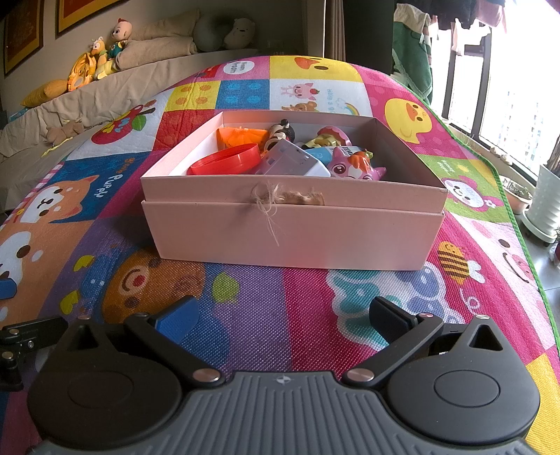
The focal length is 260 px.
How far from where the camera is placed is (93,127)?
1042mm

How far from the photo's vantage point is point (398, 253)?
0.543 ft

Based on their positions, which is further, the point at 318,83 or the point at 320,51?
the point at 320,51

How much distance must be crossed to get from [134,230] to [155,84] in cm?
119.6

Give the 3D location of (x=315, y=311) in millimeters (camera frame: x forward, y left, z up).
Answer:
(153, -20, -46)

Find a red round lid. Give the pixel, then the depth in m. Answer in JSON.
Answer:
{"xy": [228, 162], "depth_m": 0.209}

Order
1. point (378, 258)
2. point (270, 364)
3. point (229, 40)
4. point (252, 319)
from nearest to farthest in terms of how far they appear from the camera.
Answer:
point (270, 364) < point (252, 319) < point (378, 258) < point (229, 40)

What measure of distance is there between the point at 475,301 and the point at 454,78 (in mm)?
3441

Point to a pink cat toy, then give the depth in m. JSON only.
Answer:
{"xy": [356, 170], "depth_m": 0.183}

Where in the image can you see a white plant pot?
(542, 207)

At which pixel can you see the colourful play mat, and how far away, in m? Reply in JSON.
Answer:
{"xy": [244, 304], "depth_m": 0.157}

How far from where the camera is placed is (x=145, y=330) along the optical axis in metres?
0.069

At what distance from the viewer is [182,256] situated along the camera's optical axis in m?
0.180

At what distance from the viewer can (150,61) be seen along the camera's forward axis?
96.4 centimetres

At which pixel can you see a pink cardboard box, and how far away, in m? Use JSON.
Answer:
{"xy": [294, 228], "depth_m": 0.157}

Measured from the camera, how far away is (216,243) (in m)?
0.169

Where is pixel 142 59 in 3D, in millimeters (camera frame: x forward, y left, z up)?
(953, 717, 896)

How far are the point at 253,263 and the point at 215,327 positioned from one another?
0.175 feet

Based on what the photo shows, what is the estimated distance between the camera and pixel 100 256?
7.32 inches

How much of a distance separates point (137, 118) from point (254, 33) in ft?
3.293

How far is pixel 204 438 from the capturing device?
0.116ft

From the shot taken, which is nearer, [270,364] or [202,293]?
[270,364]
